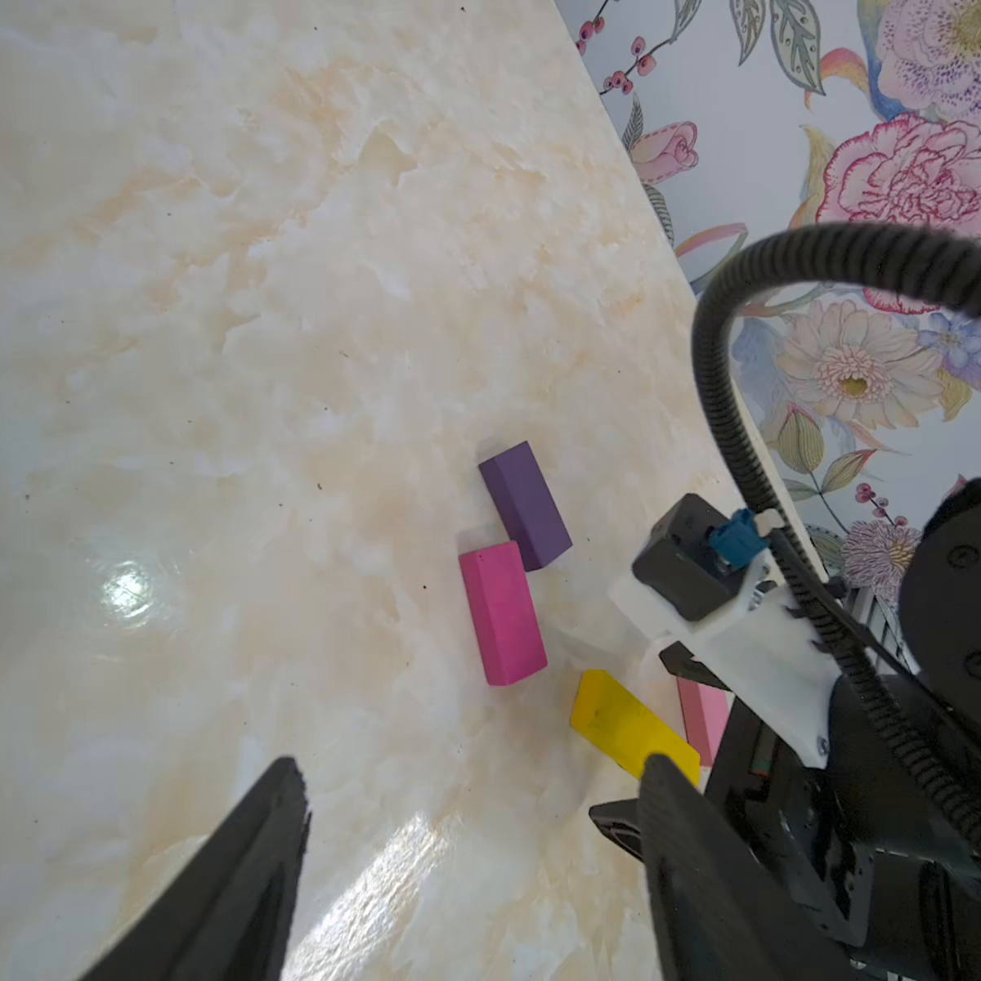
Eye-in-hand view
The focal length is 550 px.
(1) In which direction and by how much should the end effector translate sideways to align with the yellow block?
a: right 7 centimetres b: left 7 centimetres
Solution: a
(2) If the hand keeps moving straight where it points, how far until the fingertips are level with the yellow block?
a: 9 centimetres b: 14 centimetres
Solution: b
